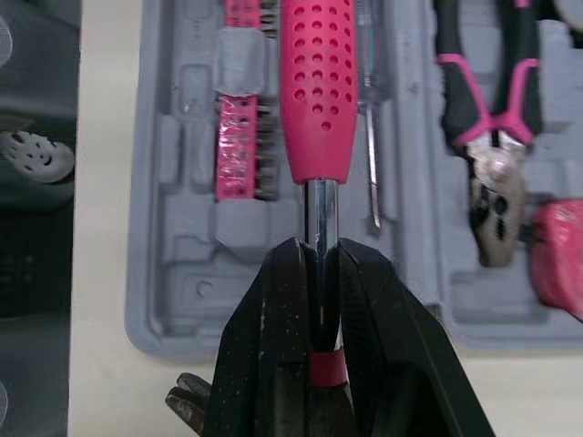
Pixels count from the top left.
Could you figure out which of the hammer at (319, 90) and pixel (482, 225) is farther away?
Pixel (482, 225)
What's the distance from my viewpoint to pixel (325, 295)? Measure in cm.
9.1 centimeters
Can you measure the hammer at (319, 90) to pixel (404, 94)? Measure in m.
0.075 meters
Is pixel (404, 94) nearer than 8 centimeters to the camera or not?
No
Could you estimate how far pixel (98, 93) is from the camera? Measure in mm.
168 millimeters
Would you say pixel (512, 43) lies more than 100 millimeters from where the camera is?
Yes
